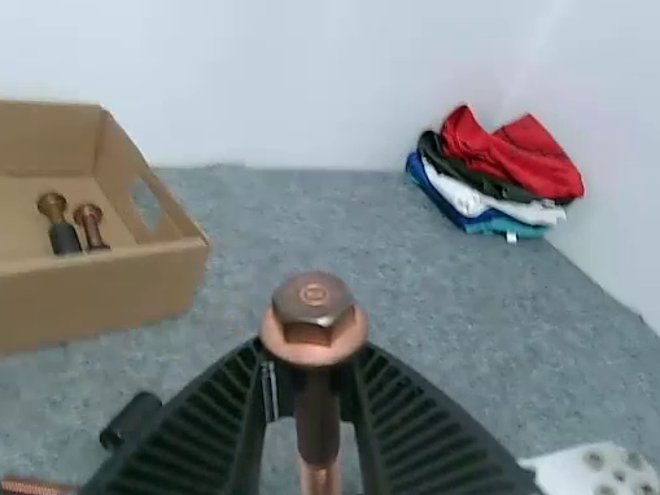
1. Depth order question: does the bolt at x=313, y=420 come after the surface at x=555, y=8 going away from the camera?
No.
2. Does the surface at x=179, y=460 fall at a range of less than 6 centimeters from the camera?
No.
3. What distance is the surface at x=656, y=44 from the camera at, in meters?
0.631 meters.
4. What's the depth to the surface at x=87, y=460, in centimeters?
31.3 centimeters.
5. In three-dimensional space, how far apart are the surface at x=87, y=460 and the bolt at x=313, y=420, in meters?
0.240 meters.
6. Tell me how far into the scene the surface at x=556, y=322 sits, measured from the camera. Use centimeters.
60.6 centimeters.
